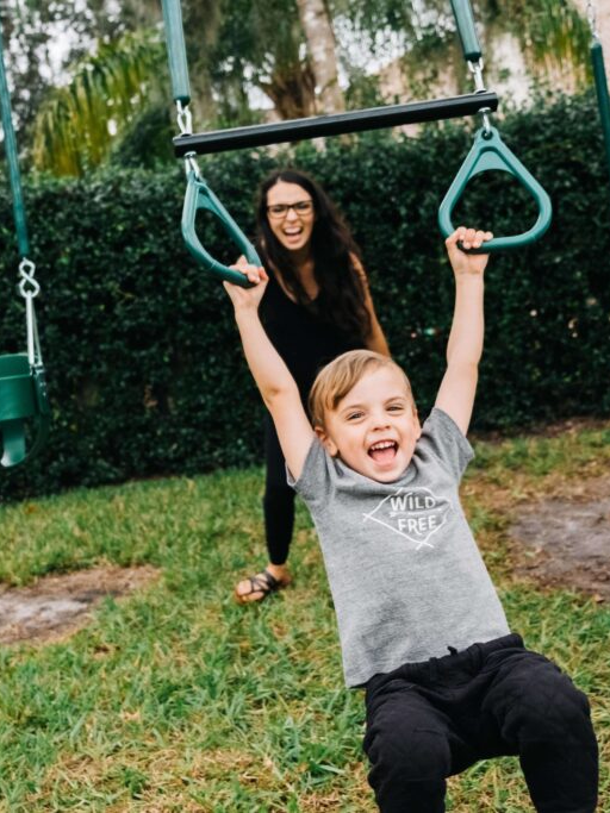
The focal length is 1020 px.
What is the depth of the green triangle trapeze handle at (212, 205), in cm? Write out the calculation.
Edges: (184, 195), (251, 285)
Physical size ~ 22.6 cm
Size in the image = sqrt((251 - 184)**2 + (285 - 195)**2) = 112 px
Depth = focal length * physical size / size in the image = 1020 * 22.6 / 112 = 205.8 cm
